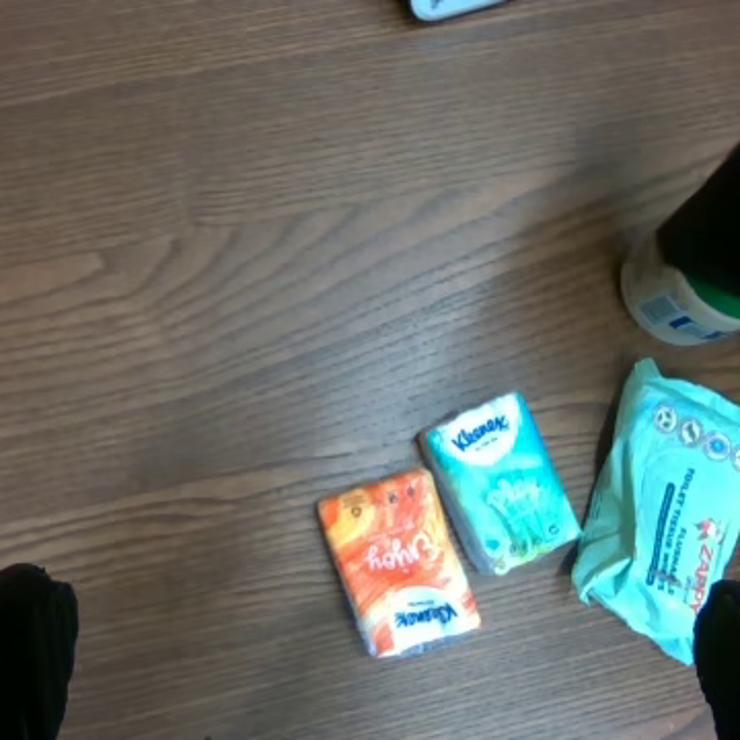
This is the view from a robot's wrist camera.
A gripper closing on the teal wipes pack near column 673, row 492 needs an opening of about 0.07 m.
